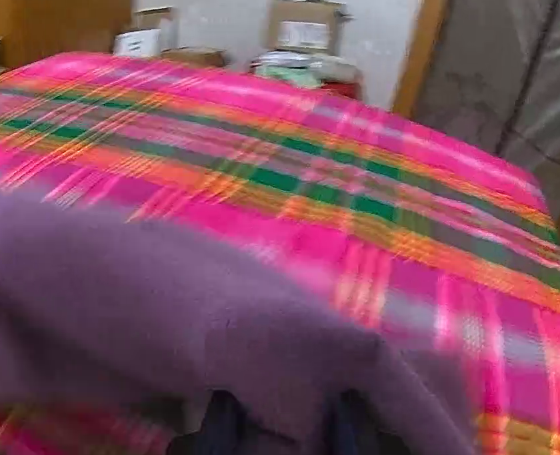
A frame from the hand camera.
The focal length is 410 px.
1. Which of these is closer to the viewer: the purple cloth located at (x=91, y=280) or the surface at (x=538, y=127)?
purple cloth located at (x=91, y=280)
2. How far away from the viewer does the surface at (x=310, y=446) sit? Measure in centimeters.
11.1
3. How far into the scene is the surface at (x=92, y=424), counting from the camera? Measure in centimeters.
14.5
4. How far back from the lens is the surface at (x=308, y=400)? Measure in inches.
4.3
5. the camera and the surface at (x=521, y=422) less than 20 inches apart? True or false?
True
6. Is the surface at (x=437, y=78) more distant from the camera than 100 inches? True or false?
False
